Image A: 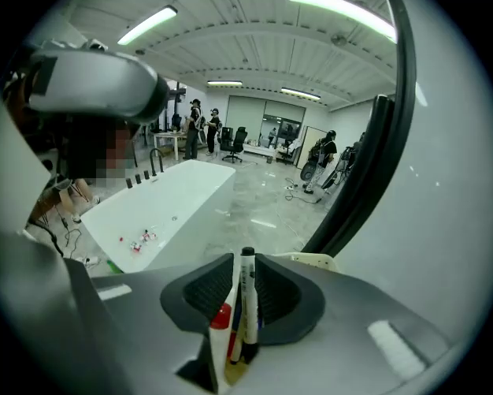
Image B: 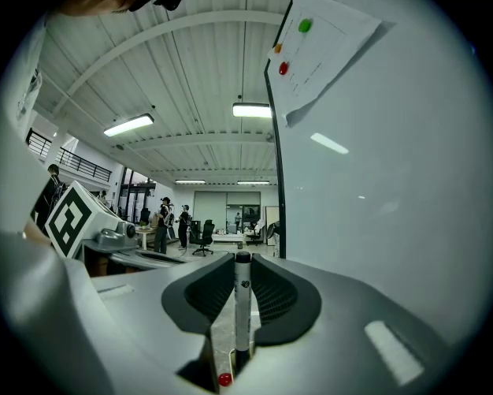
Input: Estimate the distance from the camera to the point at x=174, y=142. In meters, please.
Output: 2.16 m
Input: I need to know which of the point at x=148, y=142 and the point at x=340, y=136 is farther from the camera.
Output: the point at x=148, y=142
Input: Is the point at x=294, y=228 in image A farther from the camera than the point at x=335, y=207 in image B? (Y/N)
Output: Y
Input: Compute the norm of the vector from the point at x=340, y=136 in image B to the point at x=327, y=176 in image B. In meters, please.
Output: 0.04 m
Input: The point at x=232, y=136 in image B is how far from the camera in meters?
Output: 2.23 m
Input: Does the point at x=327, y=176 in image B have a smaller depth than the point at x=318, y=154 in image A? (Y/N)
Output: Y
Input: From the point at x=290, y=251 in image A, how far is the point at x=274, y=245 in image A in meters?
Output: 0.20 m
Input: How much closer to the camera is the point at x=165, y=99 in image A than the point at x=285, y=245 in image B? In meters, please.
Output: 0.15 m
